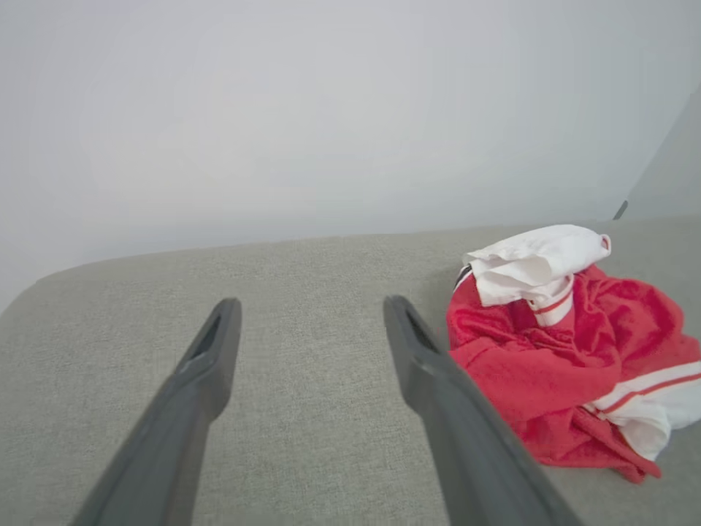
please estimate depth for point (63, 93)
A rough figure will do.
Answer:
36 centimetres
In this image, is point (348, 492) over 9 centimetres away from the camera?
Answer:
Yes
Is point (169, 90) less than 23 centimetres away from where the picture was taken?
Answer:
No
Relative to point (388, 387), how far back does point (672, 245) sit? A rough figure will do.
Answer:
19 centimetres
